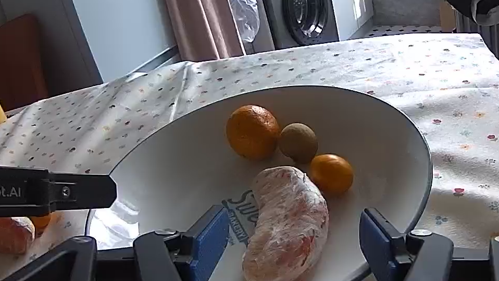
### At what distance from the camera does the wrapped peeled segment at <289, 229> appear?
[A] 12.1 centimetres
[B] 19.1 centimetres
B

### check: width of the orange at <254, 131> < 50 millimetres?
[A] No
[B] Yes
B

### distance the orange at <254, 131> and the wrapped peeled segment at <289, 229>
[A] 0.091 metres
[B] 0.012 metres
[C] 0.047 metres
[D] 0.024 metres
A

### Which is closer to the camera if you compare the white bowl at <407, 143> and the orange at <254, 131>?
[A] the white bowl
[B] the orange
A

